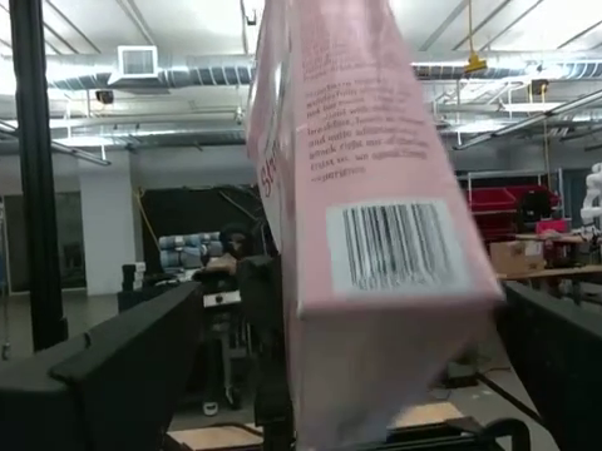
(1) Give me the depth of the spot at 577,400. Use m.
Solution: It's 0.076 m away.
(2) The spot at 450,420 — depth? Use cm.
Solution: It's about 79.1 cm away.
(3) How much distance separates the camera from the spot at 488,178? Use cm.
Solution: Around 492.3 cm.
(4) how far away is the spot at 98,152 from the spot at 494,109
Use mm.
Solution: approx 4988 mm
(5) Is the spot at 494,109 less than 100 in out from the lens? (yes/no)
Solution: No.
